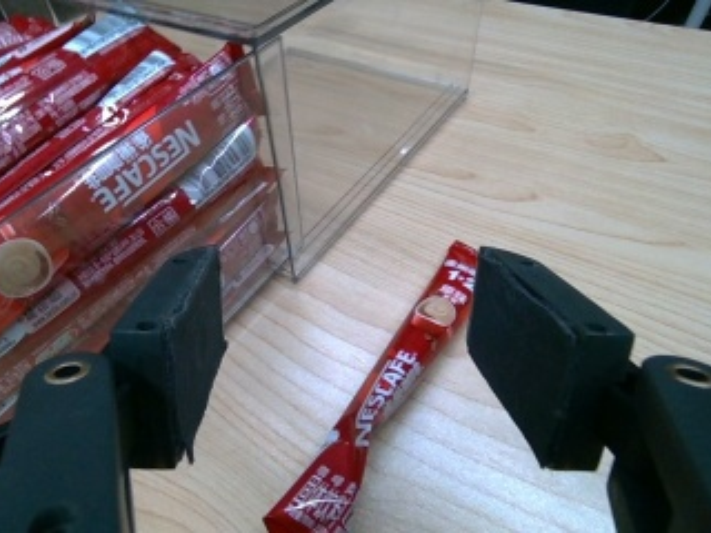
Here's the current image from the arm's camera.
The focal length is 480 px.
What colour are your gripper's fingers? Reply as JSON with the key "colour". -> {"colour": "black"}
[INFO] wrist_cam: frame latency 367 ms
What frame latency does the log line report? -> 367 ms
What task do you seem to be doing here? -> I seem to be picking up or setting down a single packet on the table beside a box of similar ones.
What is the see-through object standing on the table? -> It is a clear plastic box or container.
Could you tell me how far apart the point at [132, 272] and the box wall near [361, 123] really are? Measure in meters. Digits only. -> 0.118
